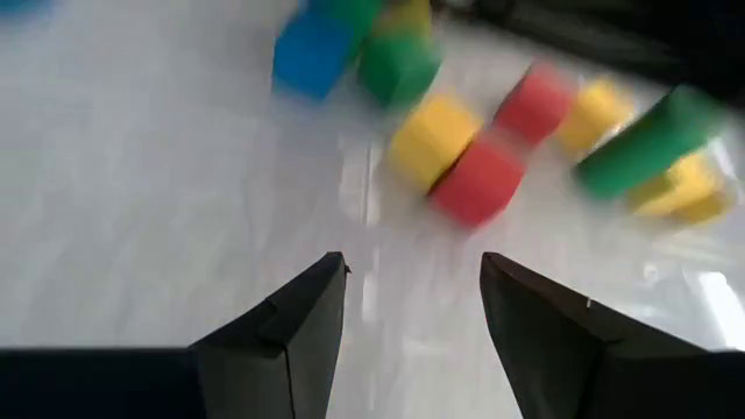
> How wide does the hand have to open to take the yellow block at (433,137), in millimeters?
30 mm
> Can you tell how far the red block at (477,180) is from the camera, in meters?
0.171 m
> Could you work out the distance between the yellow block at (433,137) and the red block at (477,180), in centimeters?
2.8 cm
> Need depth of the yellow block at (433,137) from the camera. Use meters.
0.172 m
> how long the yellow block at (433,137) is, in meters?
0.045 m
